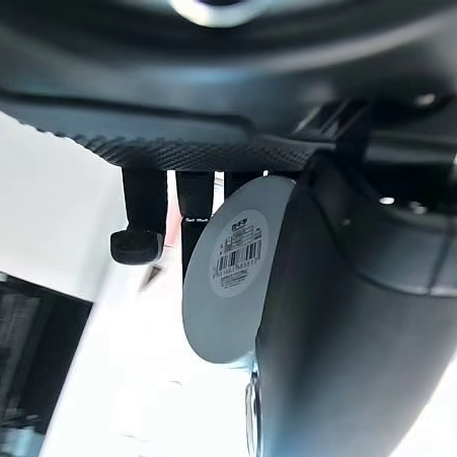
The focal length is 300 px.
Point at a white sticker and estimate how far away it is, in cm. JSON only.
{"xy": [241, 243], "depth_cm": 9.5}
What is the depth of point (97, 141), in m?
0.07
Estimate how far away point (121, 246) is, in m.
0.13
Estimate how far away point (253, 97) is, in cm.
4.6
